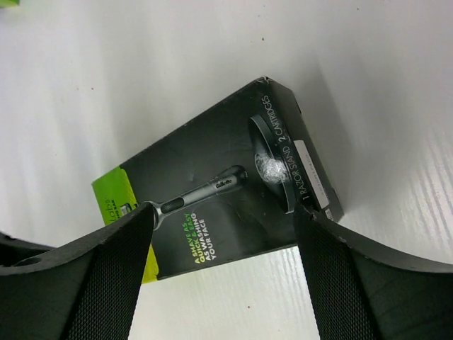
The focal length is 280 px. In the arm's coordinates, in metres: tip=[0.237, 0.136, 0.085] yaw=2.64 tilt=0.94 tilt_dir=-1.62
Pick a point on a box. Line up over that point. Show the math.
Box: at (225, 178)
Where the gripper would land: (240, 203)
Error right in the picture ≈ -0.010 m
Error up in the picture ≈ 0.015 m
Picture right, in the arm's axes = (cos(yaw), sin(yaw)) = (cos(2.64), sin(2.64)) = (-0.877, 0.481)
Picture up, in the arm's axes = (-sin(yaw), cos(yaw)) = (-0.481, -0.877)
Move = error right × picture right + error up × picture up = -0.010 × (-0.877, 0.481) + 0.015 × (-0.481, -0.877) = (0.002, -0.018) m
Target = tip + move = (0.237, 0.136) + (0.002, -0.018) = (0.239, 0.118) m
Length of the move = √(0.002² + (-0.018)²) = 0.018 m
Lined up before the move (within 0.02 m)? 0.018 < 0.02, so yes
